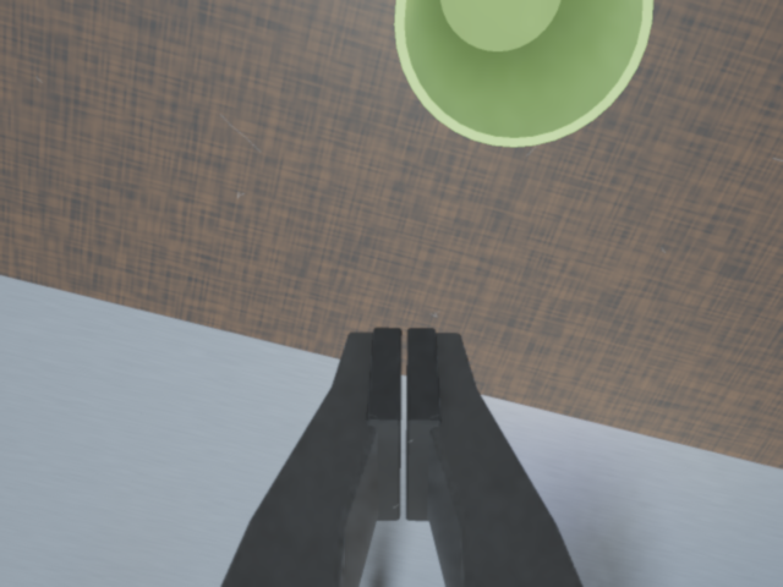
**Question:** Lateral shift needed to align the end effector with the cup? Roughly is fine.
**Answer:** It's 5 centimetres right.

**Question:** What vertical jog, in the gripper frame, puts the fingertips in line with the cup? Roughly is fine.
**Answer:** 3 centimetres up in the wrist view.

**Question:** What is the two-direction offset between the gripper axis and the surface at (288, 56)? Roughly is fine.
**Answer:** Just 5 centimetres left and 2 centimetres up.

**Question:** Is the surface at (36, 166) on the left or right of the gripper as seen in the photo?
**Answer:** left

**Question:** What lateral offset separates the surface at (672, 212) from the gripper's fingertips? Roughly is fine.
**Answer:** Around 13 centimetres right.

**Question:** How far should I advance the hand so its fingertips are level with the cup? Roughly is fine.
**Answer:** Something like 18 centimetres.

